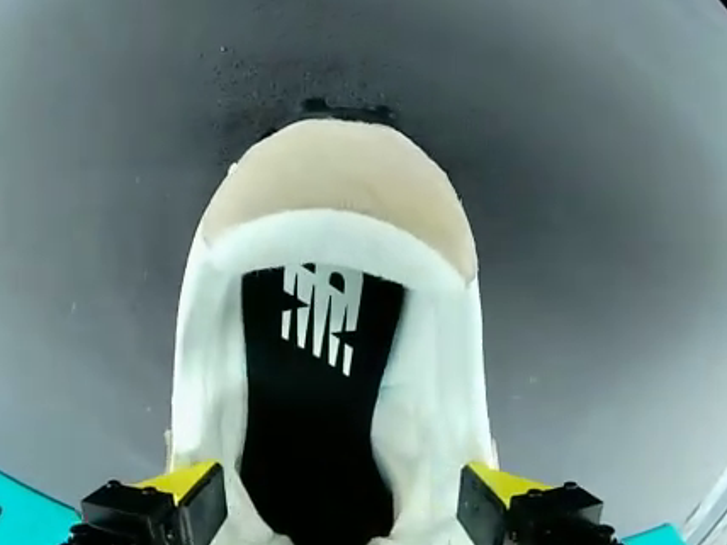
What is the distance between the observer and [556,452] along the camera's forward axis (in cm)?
21.6

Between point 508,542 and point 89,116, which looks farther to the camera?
point 89,116

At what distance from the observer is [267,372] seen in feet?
0.448

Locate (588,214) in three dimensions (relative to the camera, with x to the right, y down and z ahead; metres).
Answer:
(0.128, -0.038, 0.176)

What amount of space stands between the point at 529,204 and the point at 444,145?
0.054 m

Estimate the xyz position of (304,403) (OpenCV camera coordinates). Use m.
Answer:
(-0.024, 0.053, 0.139)

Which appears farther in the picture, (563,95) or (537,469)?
(537,469)

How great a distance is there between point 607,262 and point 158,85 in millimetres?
266

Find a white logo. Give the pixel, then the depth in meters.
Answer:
[316, 309], 0.133 meters

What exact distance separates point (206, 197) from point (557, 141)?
182 mm

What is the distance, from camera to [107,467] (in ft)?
0.622

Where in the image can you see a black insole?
(313, 443)

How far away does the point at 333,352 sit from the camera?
0.137 metres

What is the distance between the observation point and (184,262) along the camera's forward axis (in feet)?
0.540

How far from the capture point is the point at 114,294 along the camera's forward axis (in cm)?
16.4

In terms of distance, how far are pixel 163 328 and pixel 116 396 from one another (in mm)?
67

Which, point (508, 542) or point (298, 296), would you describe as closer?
point (508, 542)

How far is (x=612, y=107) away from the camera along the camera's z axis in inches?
6.38

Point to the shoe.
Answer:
[332,219]

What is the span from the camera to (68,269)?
15.8 cm
